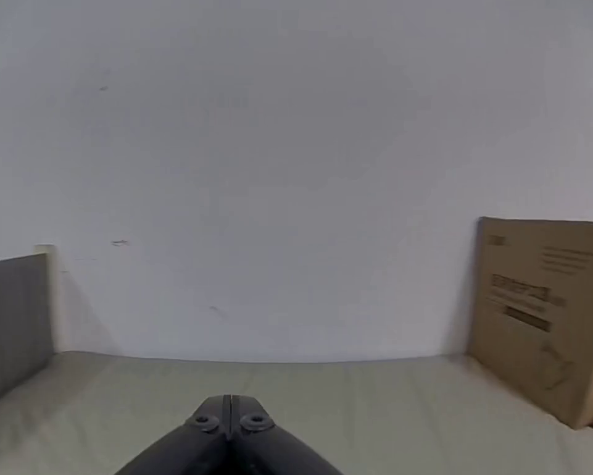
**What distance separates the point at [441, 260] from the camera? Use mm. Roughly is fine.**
1183

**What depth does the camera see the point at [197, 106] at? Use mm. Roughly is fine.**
1062

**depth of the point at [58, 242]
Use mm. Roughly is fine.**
1027

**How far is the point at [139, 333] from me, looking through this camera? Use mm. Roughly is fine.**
1074

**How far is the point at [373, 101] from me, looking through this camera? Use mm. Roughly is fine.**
1118

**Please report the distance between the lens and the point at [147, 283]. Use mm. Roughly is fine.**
1072

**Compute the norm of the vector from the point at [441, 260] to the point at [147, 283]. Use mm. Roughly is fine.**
1013

